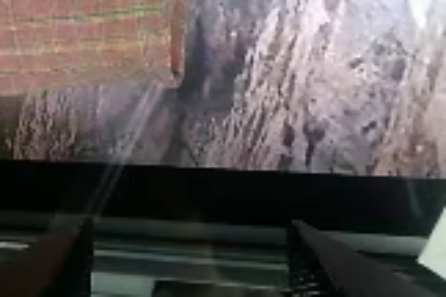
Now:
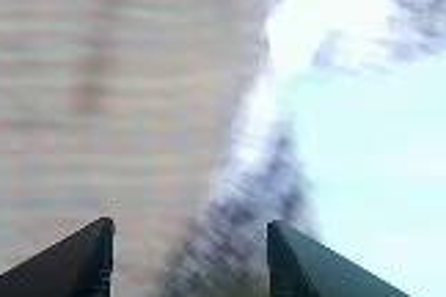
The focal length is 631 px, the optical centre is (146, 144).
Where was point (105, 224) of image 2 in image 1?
on the gripper
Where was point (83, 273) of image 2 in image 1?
on the gripper
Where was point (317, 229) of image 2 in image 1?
out of view
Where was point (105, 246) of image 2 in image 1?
on the gripper
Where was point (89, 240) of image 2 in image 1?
on the gripper
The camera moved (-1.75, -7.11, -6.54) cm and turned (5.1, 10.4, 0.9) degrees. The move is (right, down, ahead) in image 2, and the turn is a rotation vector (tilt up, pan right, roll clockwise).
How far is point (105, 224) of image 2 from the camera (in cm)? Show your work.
Match in image 1: it moves with the camera, so can't triangulate
Depth by eye ≈ 16.3 cm
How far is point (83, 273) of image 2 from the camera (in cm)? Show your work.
Match in image 1: it moves with the camera, so can't triangulate
Depth by eye ≈ 13.4 cm
